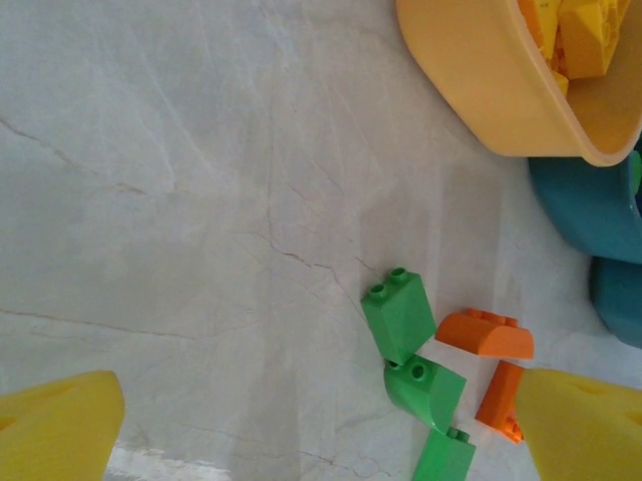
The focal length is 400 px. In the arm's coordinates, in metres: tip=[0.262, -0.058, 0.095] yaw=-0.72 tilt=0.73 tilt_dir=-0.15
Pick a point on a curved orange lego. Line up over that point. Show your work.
Curved orange lego: at (483, 333)
Going straight down, the gripper lands at: (197, 318)
Gap right in the picture ≈ 0.152 m
Gap up in the picture ≈ -0.029 m
Picture right, in the arm's axes = (cos(yaw), sin(yaw)) = (cos(-0.72), sin(-0.72)) = (0.752, -0.659)
Picture up, in the arm's axes = (-sin(yaw), cos(yaw)) = (0.659, 0.752)
Move = gap right * picture right + gap up * picture up = 0.152 * (0.752, -0.659) + (-0.029) * (0.659, 0.752) = (0.095, -0.122) m
Goal = tip + move = (0.262, -0.058) + (0.095, -0.122) = (0.357, -0.180) m
Distance to move = sqrt(0.095^2 + (-0.122)^2) = 0.155 m
Lined up already (within 0.02 m)? 0.155 >= 0.02, so no
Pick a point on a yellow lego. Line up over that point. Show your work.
Yellow lego: at (589, 22)
Going straight down, the gripper lands at: (197, 318)
Gap right in the picture ≈ 0.202 m
Gap up in the picture ≈ 0.143 m
Picture right, in the arm's axes = (cos(yaw), sin(yaw)) = (cos(-0.72), sin(-0.72)) = (0.752, -0.659)
Picture up, in the arm's axes = (-sin(yaw), cos(yaw)) = (0.659, 0.752)
Move = gap right * picture right + gap up * picture up = 0.202 * (0.752, -0.659) + 0.143 * (0.659, 0.752) = (0.246, -0.026) m
Goal = tip + move = (0.262, -0.058) + (0.246, -0.026) = (0.508, -0.084) m
Distance to move = sqrt(0.246^2 + (-0.026)^2) = 0.247 m
Lined up already (within 0.02 m)? 0.247 >= 0.02, so no
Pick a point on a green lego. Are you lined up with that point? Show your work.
Green lego: at (397, 311)
Going straight down, the gripper lands at: (197, 318)
Gap right in the picture ≈ 0.096 m
Gap up in the picture ≈ -0.010 m
Picture right, in the arm's axes = (cos(yaw), sin(yaw)) = (cos(-0.72), sin(-0.72)) = (0.752, -0.659)
Picture up, in the arm's axes = (-sin(yaw), cos(yaw)) = (0.659, 0.752)
Move = gap right * picture right + gap up * picture up = 0.096 * (0.752, -0.659) + (-0.010) * (0.659, 0.752) = (0.066, -0.071) m
Goal = tip + move = (0.262, -0.058) + (0.066, -0.071) = (0.328, -0.129) m
Distance to move = sqrt(0.066^2 + (-0.071)^2) = 0.097 m
Lined up (within 0.02 m)? 0.097 >= 0.02, so no
